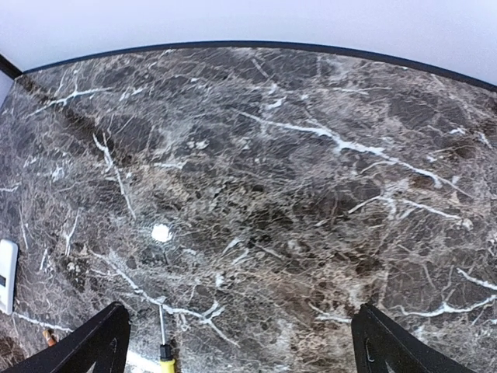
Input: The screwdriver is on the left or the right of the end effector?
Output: left
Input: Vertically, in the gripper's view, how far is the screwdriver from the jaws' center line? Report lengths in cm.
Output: down: 19.6
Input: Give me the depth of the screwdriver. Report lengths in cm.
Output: 24.8
